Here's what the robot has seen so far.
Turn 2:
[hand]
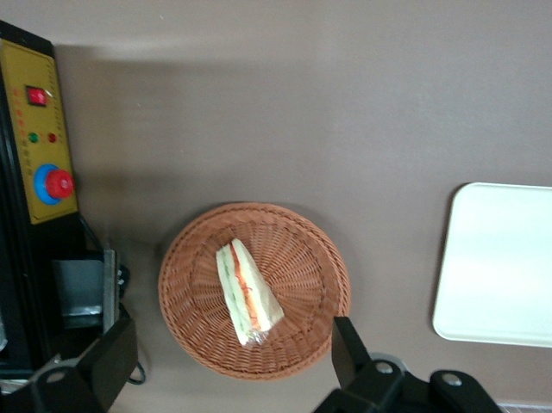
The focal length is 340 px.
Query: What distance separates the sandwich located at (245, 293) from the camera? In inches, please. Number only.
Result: 18.4
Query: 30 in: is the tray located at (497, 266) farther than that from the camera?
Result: no
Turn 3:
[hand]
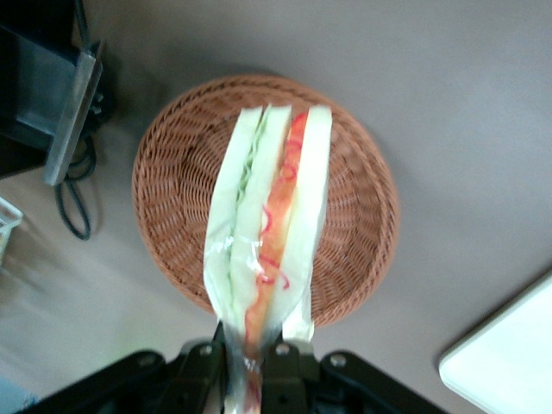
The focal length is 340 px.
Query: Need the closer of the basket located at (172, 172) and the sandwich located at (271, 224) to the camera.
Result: sandwich
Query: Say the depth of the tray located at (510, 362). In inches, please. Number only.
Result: 16.1
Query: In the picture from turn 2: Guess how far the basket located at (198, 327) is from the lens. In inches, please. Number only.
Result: 21.9
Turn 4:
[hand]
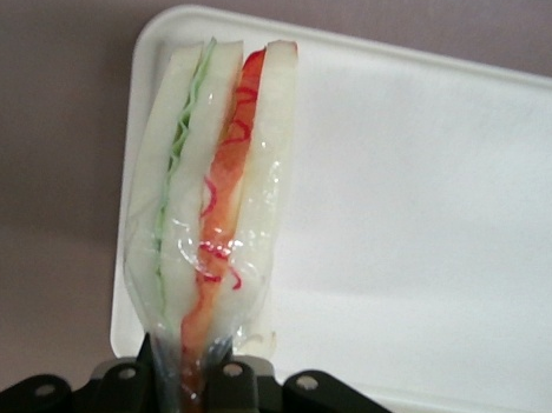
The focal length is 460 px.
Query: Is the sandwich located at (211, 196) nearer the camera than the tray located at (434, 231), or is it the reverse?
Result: sandwich
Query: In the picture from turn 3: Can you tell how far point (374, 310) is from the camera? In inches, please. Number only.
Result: 17.0
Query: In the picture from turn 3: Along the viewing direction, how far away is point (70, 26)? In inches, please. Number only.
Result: 14.8
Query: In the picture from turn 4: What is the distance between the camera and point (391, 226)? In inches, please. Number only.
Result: 12.2
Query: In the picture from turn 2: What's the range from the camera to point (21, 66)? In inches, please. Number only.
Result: 17.0
